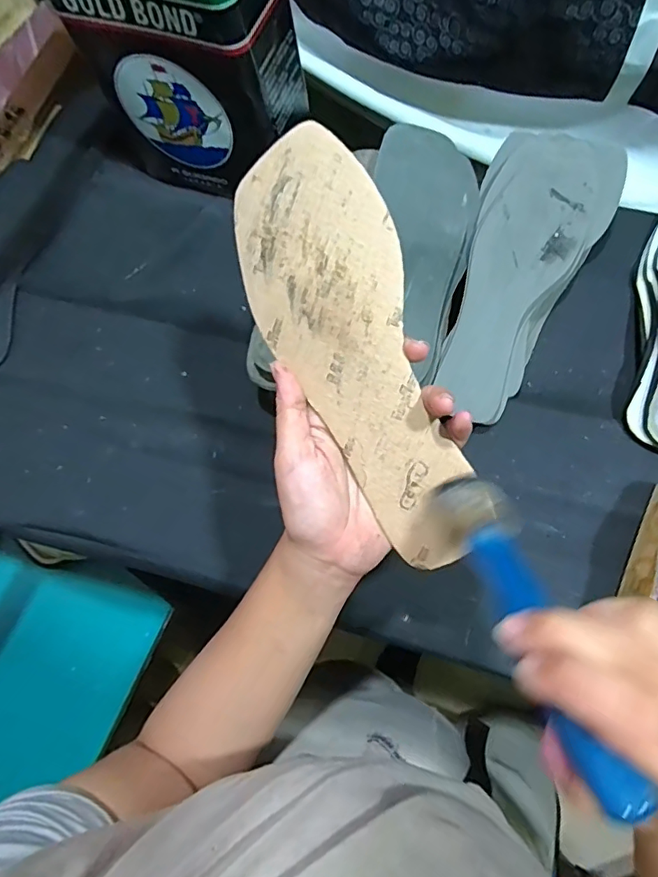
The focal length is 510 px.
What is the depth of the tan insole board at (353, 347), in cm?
27.2
